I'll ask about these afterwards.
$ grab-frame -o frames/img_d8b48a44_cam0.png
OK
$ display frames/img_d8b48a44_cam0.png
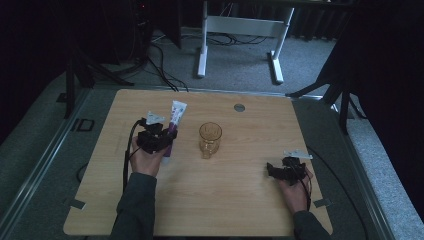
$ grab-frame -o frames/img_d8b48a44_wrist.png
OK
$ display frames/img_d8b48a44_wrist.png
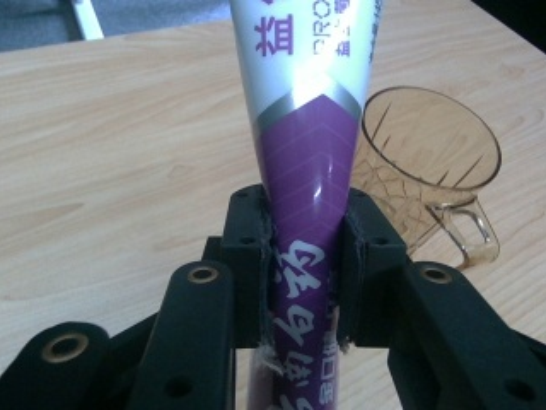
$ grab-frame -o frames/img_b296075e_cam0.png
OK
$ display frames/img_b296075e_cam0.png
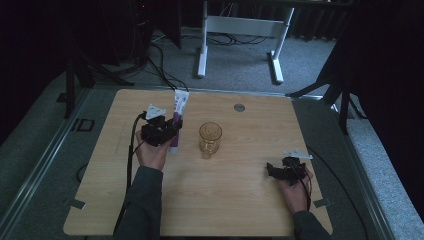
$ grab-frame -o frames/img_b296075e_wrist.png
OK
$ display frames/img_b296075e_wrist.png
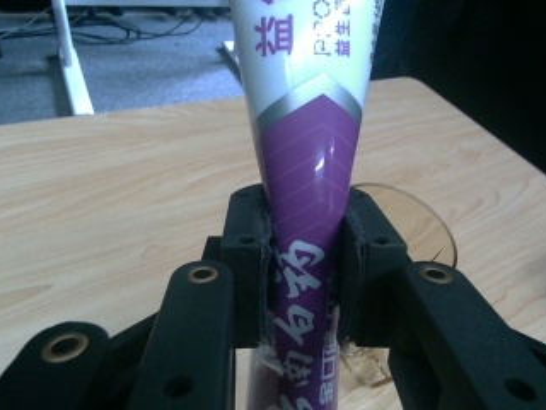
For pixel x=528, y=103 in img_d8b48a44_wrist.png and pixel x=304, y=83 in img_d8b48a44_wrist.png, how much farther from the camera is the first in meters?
Approx. 0.336 metres

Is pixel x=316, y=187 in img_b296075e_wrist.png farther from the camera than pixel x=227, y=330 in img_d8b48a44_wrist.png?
Yes

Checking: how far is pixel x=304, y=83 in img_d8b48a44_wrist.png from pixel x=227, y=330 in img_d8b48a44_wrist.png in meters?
Approx. 0.052 metres

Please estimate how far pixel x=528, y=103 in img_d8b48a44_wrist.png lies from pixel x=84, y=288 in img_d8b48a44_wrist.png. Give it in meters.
Approx. 0.471 metres

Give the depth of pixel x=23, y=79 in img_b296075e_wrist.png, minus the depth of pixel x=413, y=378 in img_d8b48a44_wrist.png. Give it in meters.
1.319 metres

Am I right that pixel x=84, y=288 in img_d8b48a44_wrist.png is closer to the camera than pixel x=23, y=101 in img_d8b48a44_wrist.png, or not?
Yes

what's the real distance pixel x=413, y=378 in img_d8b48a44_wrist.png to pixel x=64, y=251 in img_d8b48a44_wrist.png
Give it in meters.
Approx. 0.234 metres

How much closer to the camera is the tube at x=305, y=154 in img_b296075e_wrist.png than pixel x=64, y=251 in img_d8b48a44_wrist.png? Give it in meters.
0.155 metres

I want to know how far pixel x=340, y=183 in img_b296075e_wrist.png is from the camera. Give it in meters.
Approx. 0.086 metres

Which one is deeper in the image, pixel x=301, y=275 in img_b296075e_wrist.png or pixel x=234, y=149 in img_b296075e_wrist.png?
Pixel x=234, y=149 in img_b296075e_wrist.png

